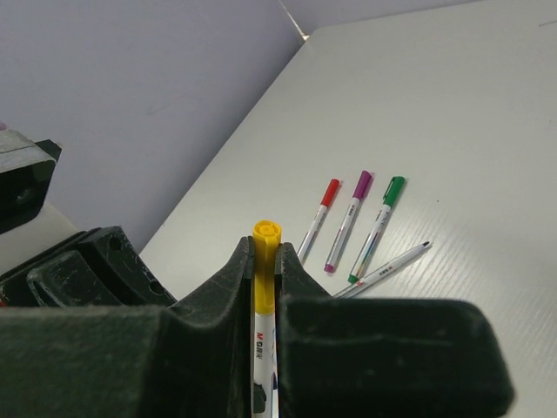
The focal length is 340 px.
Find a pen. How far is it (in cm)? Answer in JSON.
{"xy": [397, 182], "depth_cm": 40.5}
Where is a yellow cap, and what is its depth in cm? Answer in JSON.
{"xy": [267, 231], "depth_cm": 13.8}
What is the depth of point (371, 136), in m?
0.49
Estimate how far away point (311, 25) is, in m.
0.80
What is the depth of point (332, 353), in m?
0.03
